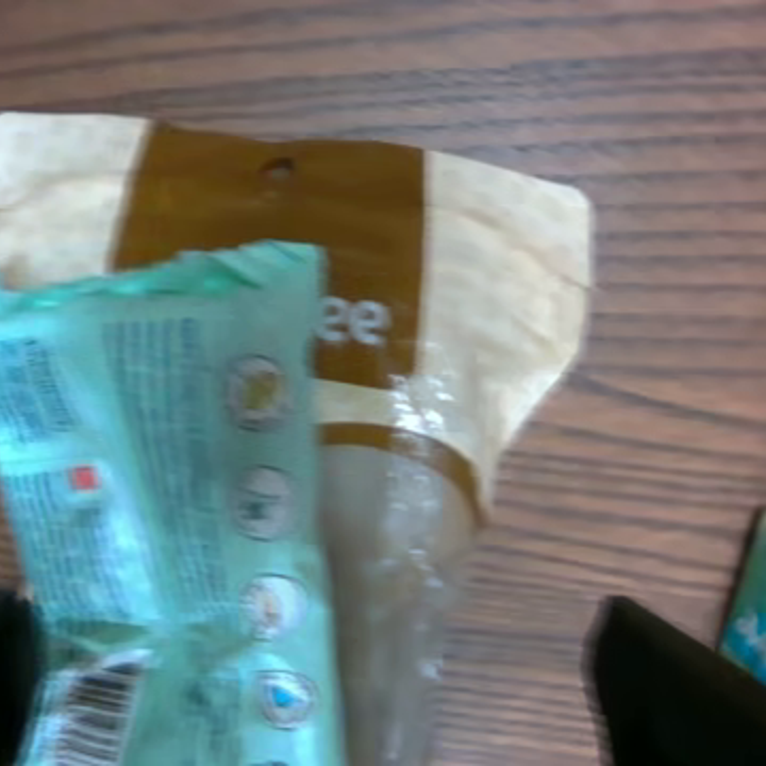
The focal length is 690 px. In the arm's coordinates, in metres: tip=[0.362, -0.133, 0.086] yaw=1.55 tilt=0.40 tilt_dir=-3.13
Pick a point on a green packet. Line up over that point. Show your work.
Green packet: at (143, 364)
Spot straight below the gripper: (304, 566)
Error right in the image ≈ -0.029 m
Error up in the image ≈ 0.035 m
Image right, in the arm's axes = (cos(yaw), sin(yaw)) = (cos(1.55), sin(1.55)) = (0.021, 1.000)
Image up, in the arm's axes = (-sin(yaw), cos(yaw)) = (-1.000, 0.021)
Move = error right × image right + error up × image up = -0.029 × (0.021, 1.000) + 0.035 × (-1.000, 0.021) = (-0.036, -0.028) m
Goal = tip + move = (0.362, -0.133) + (-0.036, -0.028) = (0.326, -0.161) m
Length of the move = √((-0.036)² + (-0.028)²) = 0.046 m
Lined up before moving (within 0.02 m)? 0.046 ≥ 0.02, so no
